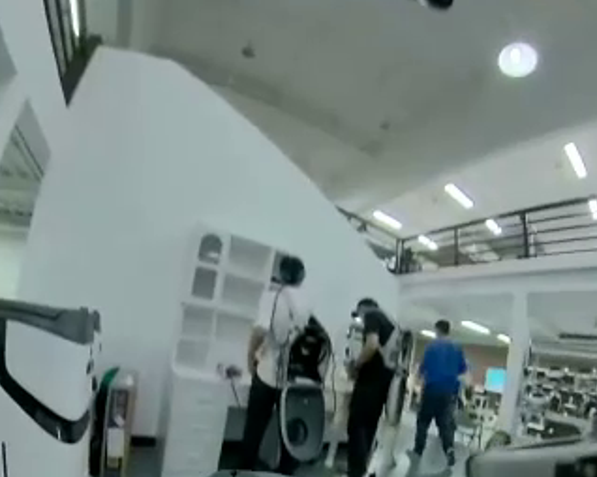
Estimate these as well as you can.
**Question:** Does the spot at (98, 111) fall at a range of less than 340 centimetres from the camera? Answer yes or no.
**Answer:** Yes

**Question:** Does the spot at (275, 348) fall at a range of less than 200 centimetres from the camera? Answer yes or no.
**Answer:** Yes

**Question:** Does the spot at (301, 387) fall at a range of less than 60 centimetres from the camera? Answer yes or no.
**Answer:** No

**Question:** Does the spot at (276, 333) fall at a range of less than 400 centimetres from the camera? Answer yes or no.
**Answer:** Yes

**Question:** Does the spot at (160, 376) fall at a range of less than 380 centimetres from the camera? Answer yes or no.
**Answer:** Yes

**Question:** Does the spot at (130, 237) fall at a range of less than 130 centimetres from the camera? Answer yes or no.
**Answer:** No

